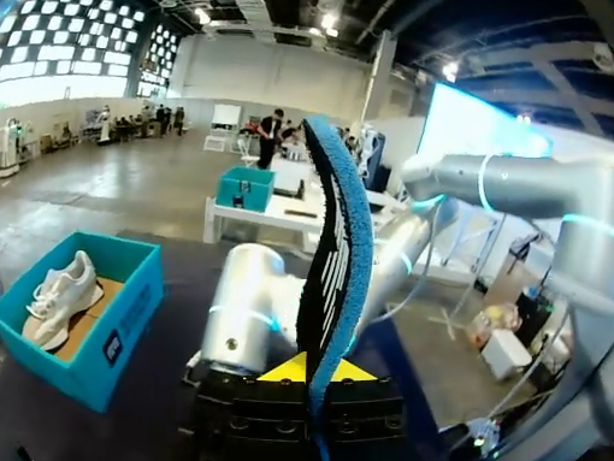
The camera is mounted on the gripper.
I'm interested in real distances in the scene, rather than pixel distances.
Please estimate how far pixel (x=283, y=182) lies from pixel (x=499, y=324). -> That's roughly 3.53 metres.
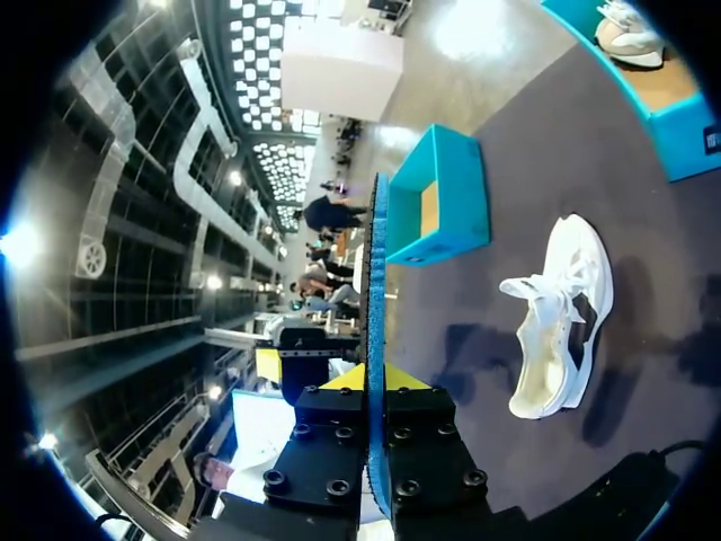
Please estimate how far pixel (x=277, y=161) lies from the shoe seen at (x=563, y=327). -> That's roughly 8.15 metres.
